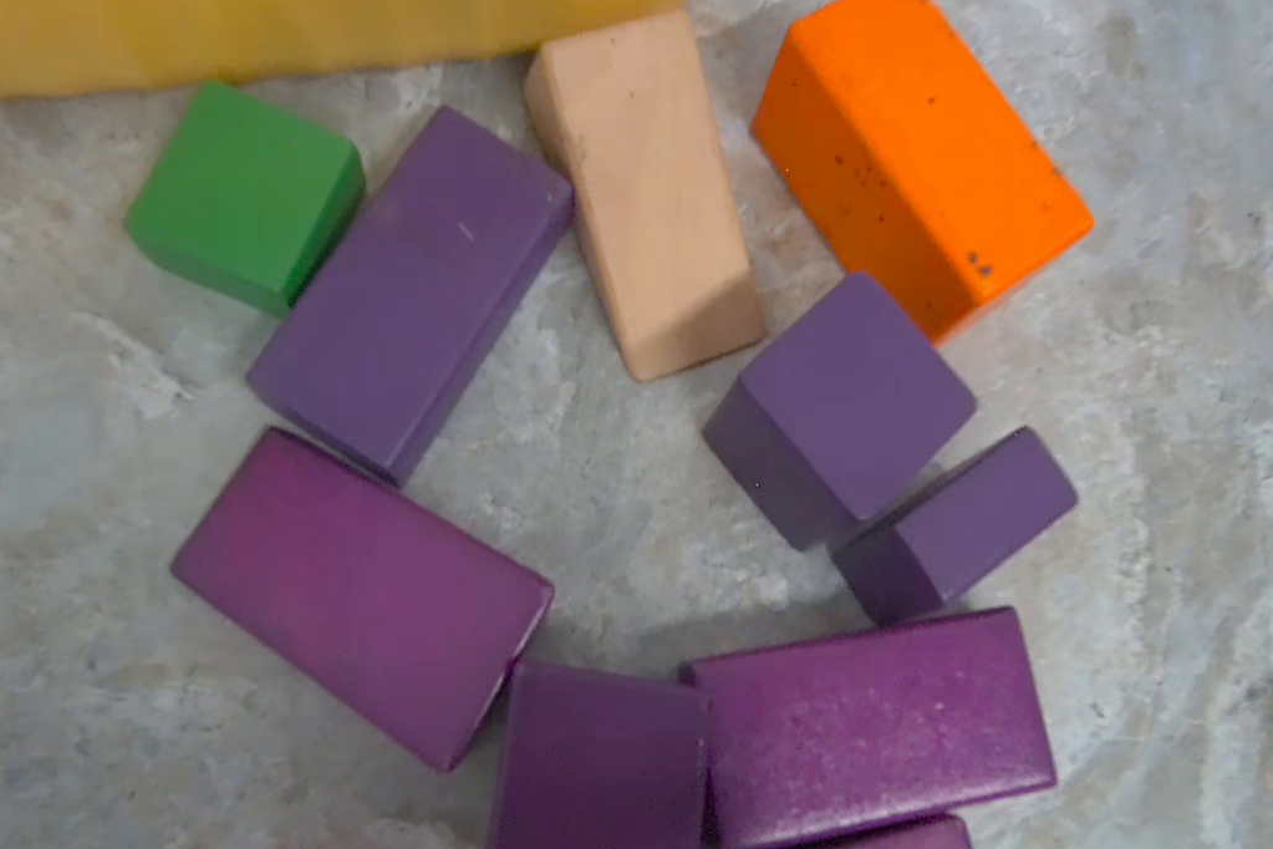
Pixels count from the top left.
<question>Before grasping, the arm should get the small purple brick at pixel (336,568) into the image centre. Should the camera yaw left or right?</question>
<answer>left</answer>
<question>To list the orange block at pixel (917,169) ahead of the small purple brick at pixel (336,568) when naming things across the image from one edge to the other, which edge, left or right, do you begin at?</question>
<answer>right</answer>
